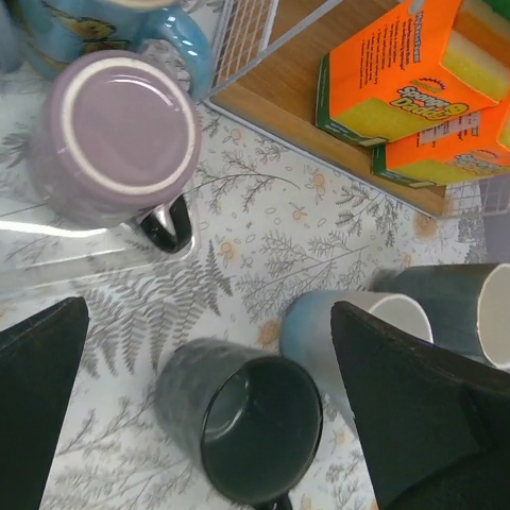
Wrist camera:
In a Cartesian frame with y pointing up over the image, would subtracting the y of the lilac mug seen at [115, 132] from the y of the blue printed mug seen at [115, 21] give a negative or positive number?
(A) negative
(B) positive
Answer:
(B)
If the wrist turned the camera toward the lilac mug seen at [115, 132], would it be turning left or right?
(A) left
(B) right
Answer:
(A)
